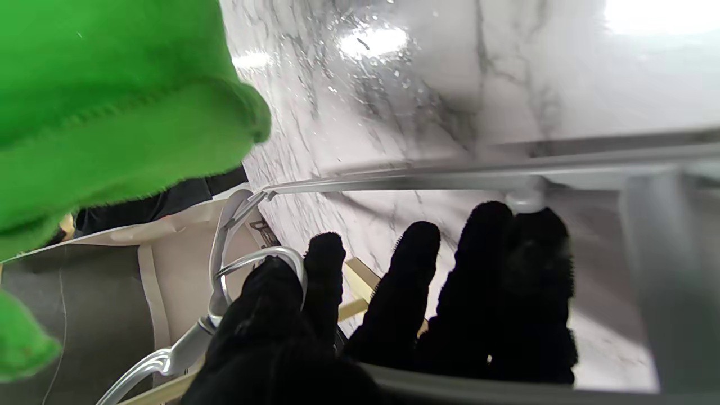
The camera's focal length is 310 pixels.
Q: Ranking the surface at (x=336, y=166) and the surface at (x=423, y=63) by distance from the camera, which comes out farther?
A: Comparing the surface at (x=423, y=63) and the surface at (x=336, y=166), the more distant object is the surface at (x=336, y=166).
Q: Ranking the surface at (x=363, y=36) and the surface at (x=565, y=112) by distance from the camera, which comes out farther?
A: Comparing the surface at (x=565, y=112) and the surface at (x=363, y=36), the more distant object is the surface at (x=363, y=36).
Q: Ranking the surface at (x=125, y=327) and the surface at (x=441, y=49) by distance from the camera, which comes out farther?
A: Comparing the surface at (x=441, y=49) and the surface at (x=125, y=327), the more distant object is the surface at (x=125, y=327).
Q: I need the actual distance from the surface at (x=363, y=36) to the surface at (x=441, y=49), not the on-screen one. In metres, please.
A: The distance separating the surface at (x=363, y=36) and the surface at (x=441, y=49) is roughly 0.066 meters.
Q: I'd like the distance from the camera to the surface at (x=642, y=147). In metres, please.
A: The range from the camera to the surface at (x=642, y=147) is 0.091 meters.
